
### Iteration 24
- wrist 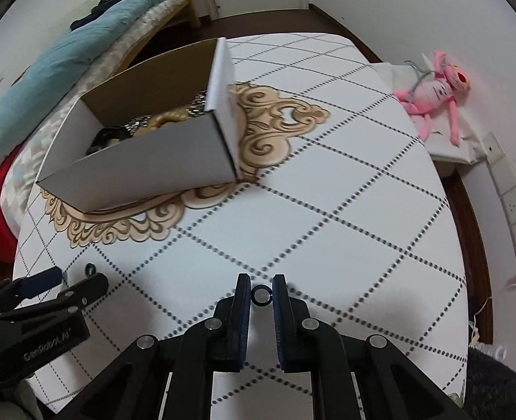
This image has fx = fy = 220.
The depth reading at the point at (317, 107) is 19.2 centimetres.
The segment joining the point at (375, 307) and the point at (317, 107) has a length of 17.9 centimetres.
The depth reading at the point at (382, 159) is 16.1 centimetres.

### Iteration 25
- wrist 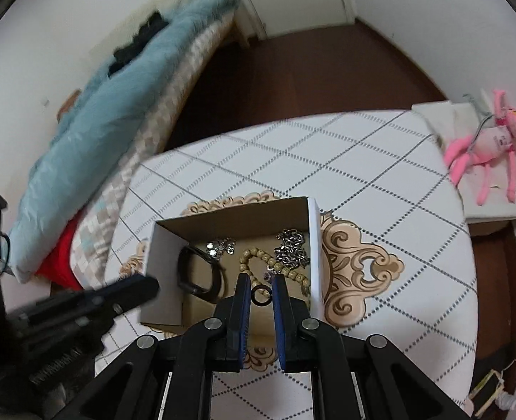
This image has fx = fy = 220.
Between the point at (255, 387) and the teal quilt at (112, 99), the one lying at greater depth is the teal quilt at (112, 99).
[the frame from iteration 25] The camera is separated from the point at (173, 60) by 61.2 centimetres.
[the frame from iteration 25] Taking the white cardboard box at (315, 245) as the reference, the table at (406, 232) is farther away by 3.9 centimetres.
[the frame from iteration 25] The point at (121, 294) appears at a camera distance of 11.7 centimetres.
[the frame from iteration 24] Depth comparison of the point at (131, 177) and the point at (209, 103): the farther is the point at (131, 177).
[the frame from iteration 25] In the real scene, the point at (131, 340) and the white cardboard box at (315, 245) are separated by 30.9 centimetres, point to point.
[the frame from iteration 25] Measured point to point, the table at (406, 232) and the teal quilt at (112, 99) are 65.8 centimetres apart.
